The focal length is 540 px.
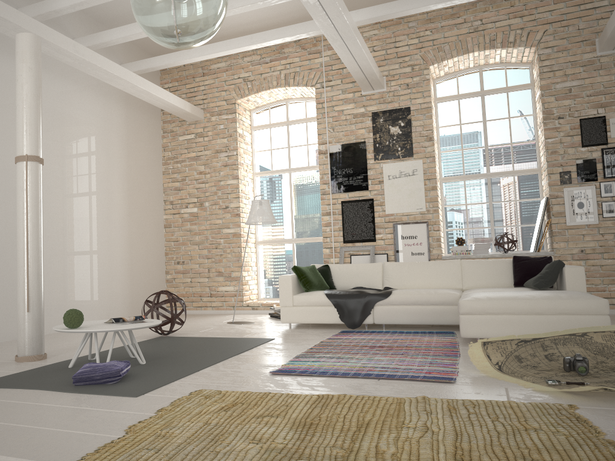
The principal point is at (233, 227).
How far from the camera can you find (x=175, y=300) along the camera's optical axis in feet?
20.9

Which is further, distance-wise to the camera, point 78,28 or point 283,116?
point 283,116

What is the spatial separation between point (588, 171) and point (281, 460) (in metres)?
7.02

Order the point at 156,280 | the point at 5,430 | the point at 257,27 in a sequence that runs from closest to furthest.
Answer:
1. the point at 5,430
2. the point at 257,27
3. the point at 156,280

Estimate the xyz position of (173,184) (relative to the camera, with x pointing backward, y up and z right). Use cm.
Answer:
(-990, 80, -112)

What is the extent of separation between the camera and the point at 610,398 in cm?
291

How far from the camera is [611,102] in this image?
714 centimetres

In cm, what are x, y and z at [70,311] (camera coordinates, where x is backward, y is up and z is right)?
(-429, -67, -131)

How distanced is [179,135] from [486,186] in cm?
529

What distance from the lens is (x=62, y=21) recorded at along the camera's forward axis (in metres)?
7.78

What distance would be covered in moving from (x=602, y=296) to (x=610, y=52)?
10.7 ft

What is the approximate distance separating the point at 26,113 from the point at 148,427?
139 inches

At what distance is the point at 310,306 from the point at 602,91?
16.1ft

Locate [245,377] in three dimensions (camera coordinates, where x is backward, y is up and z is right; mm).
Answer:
(-3807, -1068, 87)

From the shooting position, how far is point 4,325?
21.3 ft

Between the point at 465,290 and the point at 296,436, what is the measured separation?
15.3ft

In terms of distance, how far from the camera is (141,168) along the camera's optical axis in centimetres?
938

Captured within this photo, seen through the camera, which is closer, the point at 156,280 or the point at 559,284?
the point at 559,284

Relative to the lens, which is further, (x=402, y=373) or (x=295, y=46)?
(x=295, y=46)

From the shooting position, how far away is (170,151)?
393 inches

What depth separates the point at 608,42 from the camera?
6.87 m

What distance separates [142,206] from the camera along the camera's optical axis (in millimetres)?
9318

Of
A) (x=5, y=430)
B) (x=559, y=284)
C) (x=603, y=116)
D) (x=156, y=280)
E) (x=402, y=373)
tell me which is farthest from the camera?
(x=156, y=280)
